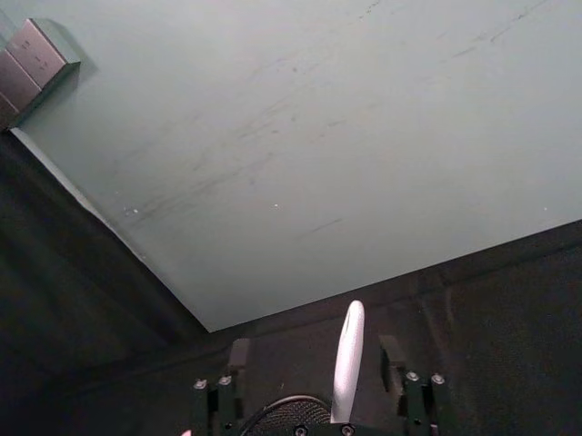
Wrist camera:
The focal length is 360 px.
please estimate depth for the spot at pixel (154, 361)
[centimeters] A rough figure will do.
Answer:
59 centimeters
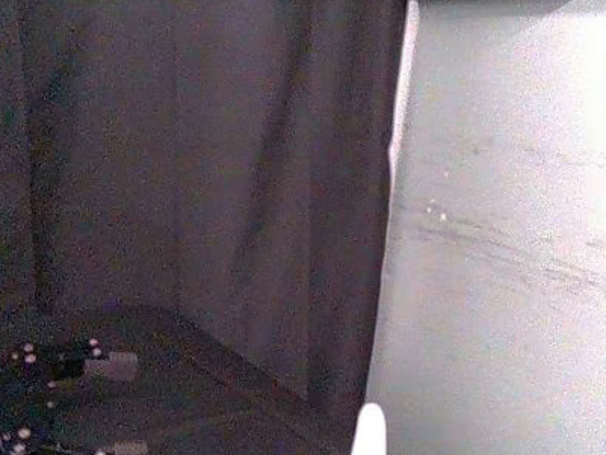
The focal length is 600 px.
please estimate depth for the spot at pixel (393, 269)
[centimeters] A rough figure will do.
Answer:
93 centimeters
